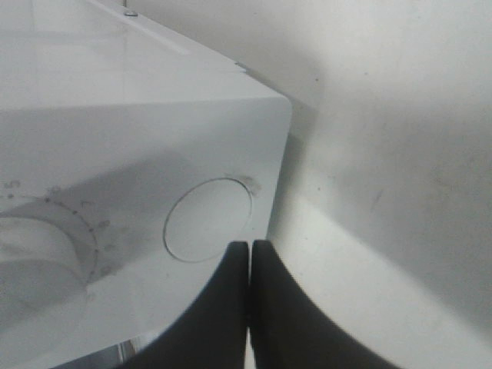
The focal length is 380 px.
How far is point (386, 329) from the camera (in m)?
0.132
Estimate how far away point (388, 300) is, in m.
0.130
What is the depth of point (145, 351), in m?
0.064
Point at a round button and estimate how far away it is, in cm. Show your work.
Pixel: (212, 213)
Edges: (171, 253), (243, 185)
Apparent size = √((243 - 171)² + (253 - 185)²) = 99 px
Physical size ≈ 3.4 cm
Depth = focal length · physical size / apparent size = 380 · 3.4 / 99 = 13.1 cm
